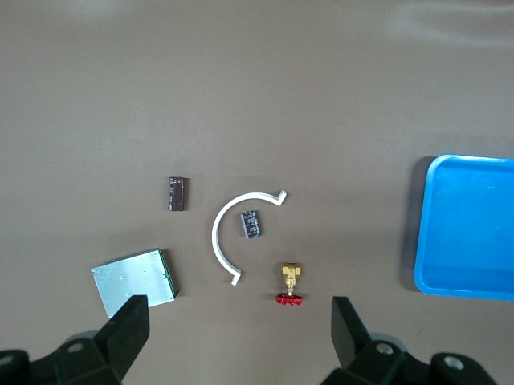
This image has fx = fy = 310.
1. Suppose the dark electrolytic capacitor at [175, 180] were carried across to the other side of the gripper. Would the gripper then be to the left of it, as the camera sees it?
yes
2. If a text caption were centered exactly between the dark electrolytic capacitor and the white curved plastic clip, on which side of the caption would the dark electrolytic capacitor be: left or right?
left
